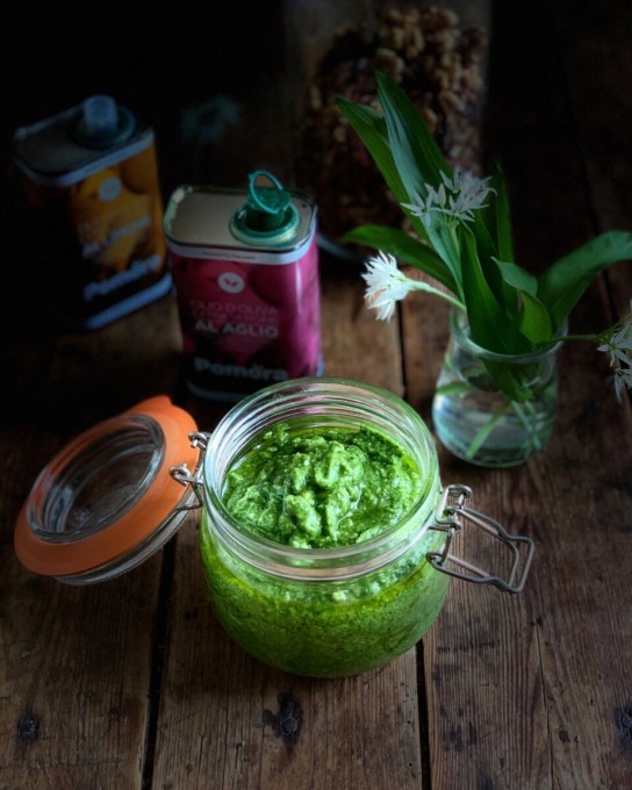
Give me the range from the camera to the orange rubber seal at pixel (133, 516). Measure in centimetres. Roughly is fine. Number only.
63
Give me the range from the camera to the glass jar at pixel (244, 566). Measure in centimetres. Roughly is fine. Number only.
61
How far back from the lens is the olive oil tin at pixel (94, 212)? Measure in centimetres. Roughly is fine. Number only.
75
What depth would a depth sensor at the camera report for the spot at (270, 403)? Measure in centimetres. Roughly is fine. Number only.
65
